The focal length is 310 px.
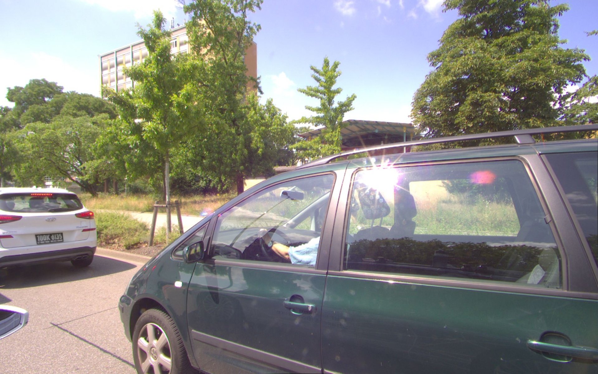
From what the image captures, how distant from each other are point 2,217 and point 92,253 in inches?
60.0

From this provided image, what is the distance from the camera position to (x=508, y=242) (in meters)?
2.47

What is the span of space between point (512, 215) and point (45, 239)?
682 cm

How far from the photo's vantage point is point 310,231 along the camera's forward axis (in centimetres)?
347

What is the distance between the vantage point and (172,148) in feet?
24.9

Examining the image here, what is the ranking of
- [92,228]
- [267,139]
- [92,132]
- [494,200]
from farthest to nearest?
[92,132]
[267,139]
[92,228]
[494,200]

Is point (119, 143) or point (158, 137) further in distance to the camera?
point (119, 143)

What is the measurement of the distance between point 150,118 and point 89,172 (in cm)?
2334

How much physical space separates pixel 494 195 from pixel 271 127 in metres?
16.1

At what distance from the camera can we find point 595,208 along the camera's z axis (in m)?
1.12

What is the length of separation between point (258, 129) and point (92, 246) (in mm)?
12270

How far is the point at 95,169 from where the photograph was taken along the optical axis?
30283mm

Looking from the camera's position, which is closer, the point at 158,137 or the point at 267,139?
the point at 158,137

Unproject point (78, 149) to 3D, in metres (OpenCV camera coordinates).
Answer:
(-20.93, -3.93, 29.02)

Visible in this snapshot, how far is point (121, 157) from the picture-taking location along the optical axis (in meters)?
19.2

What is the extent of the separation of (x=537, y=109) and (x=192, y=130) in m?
13.4

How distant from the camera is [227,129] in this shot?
897cm

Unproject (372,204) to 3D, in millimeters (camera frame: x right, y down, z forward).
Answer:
(410, 65, 1716)

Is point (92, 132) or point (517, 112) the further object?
point (92, 132)

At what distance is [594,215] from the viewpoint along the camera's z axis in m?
1.10

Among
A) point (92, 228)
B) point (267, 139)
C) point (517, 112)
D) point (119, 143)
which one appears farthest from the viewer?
point (267, 139)

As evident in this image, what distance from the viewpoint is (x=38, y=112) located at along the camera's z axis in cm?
4903

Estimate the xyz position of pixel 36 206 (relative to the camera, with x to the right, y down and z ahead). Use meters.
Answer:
(-5.31, 0.26, 6.17)
